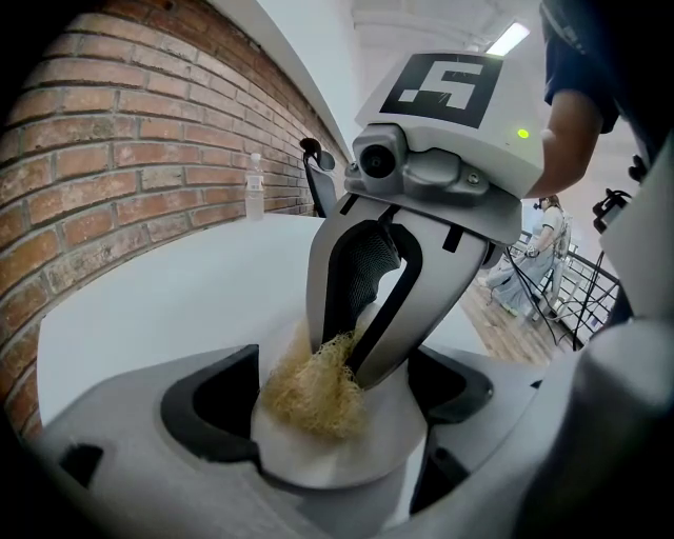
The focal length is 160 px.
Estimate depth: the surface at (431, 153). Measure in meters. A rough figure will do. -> 0.08
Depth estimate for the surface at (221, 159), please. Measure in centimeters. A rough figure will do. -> 38
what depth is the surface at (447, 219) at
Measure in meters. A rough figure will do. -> 0.08
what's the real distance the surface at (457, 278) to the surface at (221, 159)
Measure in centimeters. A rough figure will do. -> 62
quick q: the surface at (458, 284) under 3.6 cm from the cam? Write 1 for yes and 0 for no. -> 0
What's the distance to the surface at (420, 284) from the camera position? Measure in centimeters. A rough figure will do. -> 9
